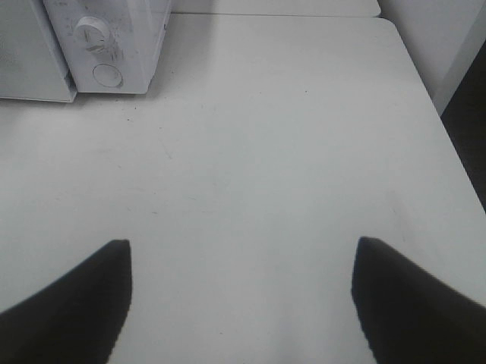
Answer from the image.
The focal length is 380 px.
Q1. Which of left or right would make the claim 'the round button at 107,75 isn't on the gripper's ___' a lie, judging by the camera view?
A1. Left

Q2. Measuring sideways from the round button at 107,75, which edge of the frame, left or right, could a ruler reach in the shortest distance?
A2. Left

Q3. To centre the microwave at 64,48 in the next shot, should the wrist yaw right or left?
A3. Left

